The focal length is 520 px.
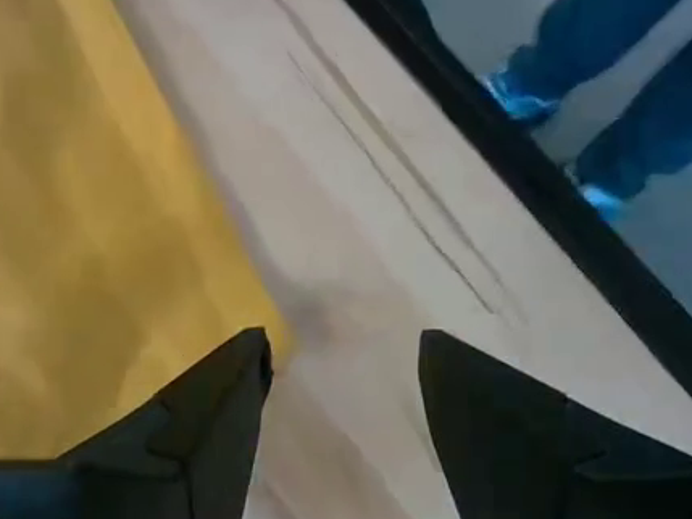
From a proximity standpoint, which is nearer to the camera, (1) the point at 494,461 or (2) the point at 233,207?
(1) the point at 494,461

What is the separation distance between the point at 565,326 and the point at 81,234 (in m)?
0.163

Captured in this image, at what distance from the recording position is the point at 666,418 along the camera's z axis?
18.3 cm

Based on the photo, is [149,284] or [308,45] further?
[308,45]

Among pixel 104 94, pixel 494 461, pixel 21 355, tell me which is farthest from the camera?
pixel 104 94

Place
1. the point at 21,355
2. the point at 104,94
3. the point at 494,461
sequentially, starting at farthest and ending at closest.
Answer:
1. the point at 104,94
2. the point at 21,355
3. the point at 494,461

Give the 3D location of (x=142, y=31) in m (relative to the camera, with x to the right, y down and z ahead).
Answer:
(-0.074, -0.083, 0.183)

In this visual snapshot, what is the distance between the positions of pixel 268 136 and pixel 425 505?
13.1 cm

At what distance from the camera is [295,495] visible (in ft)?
0.510

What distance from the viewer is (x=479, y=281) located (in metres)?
0.183

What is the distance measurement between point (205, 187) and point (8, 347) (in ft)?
0.256

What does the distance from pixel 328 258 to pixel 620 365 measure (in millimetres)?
105

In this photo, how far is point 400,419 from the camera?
0.167 meters

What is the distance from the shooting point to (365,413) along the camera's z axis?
16.5 cm

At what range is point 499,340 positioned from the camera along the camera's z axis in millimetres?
179

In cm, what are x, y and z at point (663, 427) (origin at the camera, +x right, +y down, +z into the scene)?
(10.4, 5.6, 18.2)

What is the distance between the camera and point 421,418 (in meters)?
0.168

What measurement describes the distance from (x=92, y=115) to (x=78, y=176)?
0.074 ft

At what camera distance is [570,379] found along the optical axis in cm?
18.1

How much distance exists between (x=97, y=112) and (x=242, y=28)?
62mm

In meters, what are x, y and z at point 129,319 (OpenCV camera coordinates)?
(-0.068, 0.019, 0.157)

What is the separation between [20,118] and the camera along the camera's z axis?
162 millimetres
